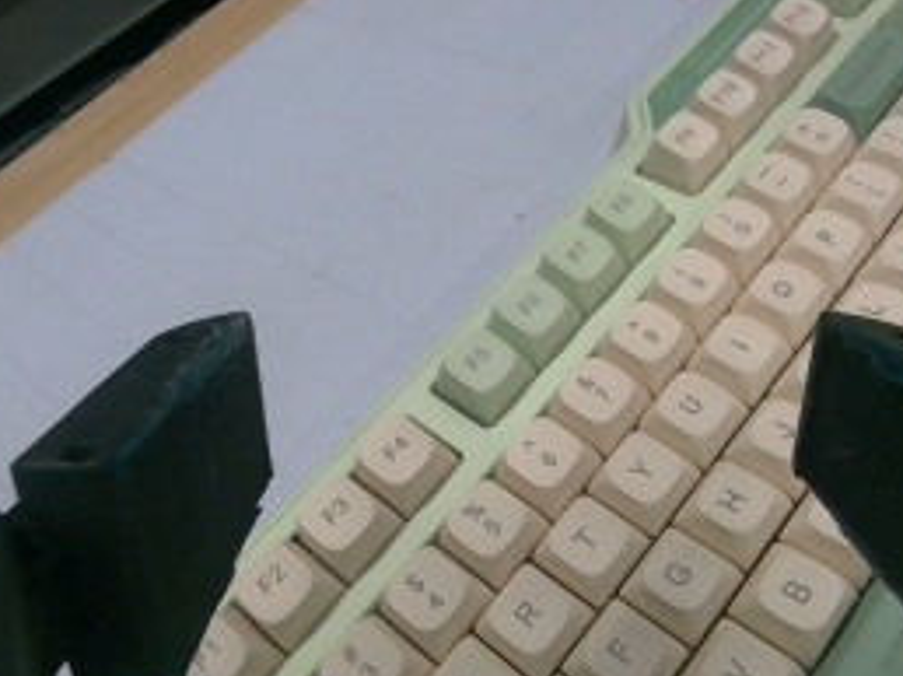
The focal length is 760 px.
Tell me how wide one of the letter keys is. Answer in cm. -> 1.7 cm
What's the camera's distance to the letter keys in cm? -> 15.3 cm
